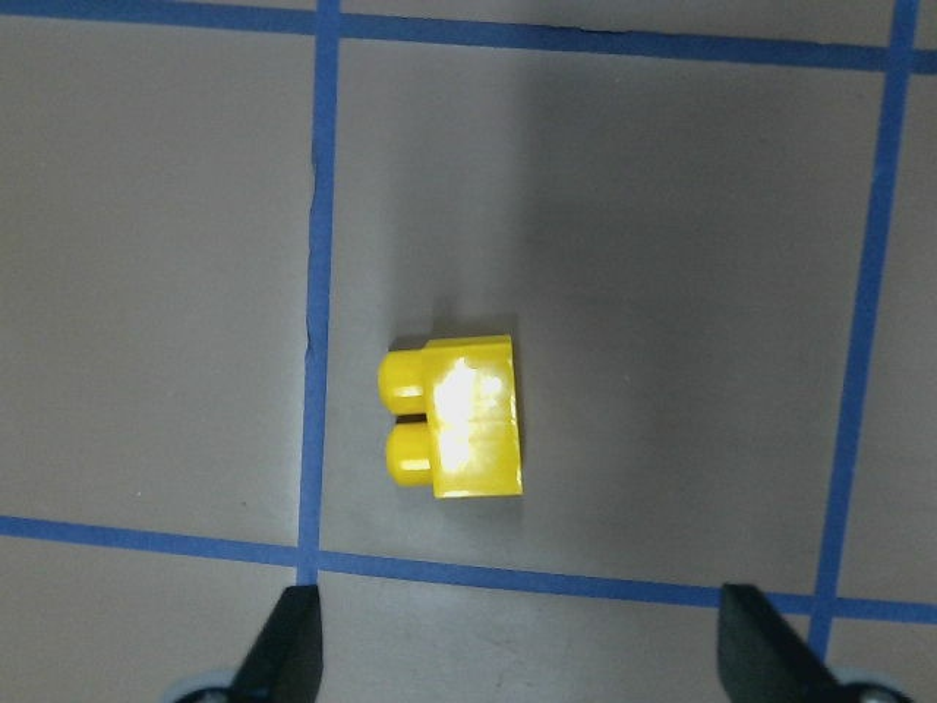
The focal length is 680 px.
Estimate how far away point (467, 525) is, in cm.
31.4
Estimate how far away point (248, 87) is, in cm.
28.9
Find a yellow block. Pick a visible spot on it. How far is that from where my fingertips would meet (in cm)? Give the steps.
Where the fingertips would meet: pixel (525, 597), depth ≈ 16.0 cm
Yellow block: pixel (460, 447), depth ≈ 27.7 cm
Forward = object depth - fingertip depth = 27.7 - 16.0 = 11.7 cm
Right of the fingertips ≈ -1.7 cm
Down from the fingertips ≈ -1.9 cm
Straight-line distance = sqrt(forward^2 + right^2 + down^2) = sqrt(11.7^2 + (-1.7)^2 + (-1.9)^2) = 12.0 cm
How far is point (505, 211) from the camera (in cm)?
29.2
